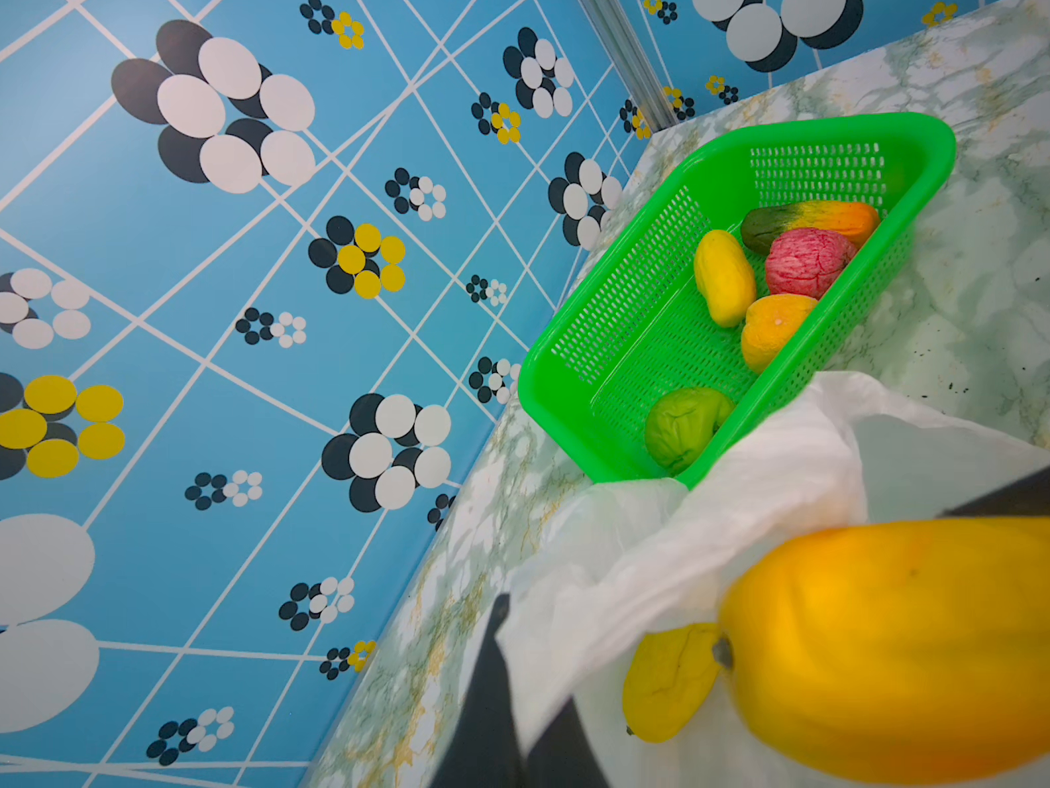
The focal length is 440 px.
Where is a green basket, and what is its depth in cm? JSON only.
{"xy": [630, 342], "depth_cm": 54.9}
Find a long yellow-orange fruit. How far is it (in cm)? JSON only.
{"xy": [927, 645], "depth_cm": 8.8}
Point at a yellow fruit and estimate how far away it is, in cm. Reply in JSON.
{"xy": [776, 314], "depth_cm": 36.9}
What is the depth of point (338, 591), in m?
0.566
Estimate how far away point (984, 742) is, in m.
0.083
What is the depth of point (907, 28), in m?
0.572
